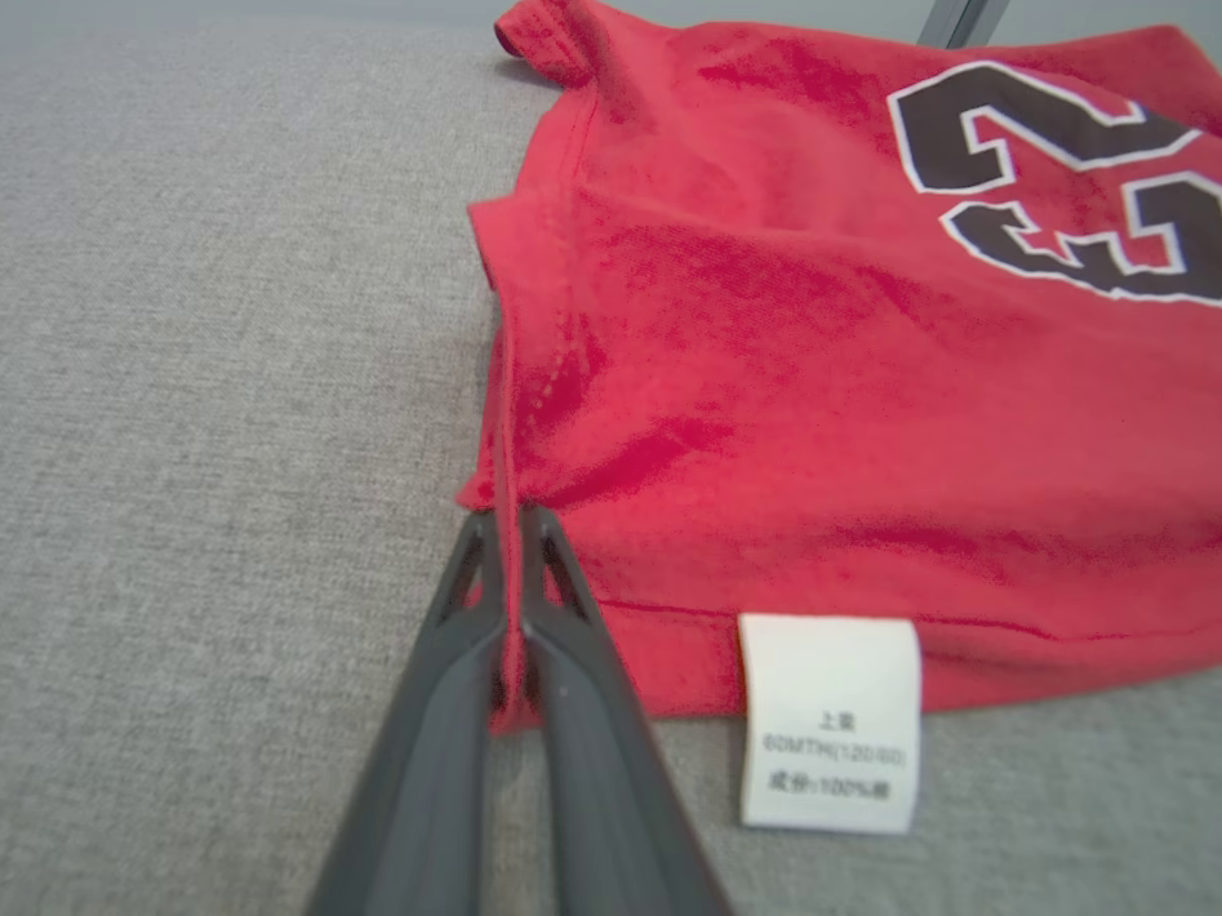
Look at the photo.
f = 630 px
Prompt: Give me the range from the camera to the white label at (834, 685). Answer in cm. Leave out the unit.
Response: 9.1

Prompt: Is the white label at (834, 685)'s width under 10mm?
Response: Nope

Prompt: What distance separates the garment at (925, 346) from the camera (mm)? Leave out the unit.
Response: 135

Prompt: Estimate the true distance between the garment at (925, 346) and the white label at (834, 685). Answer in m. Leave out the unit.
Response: 0.085

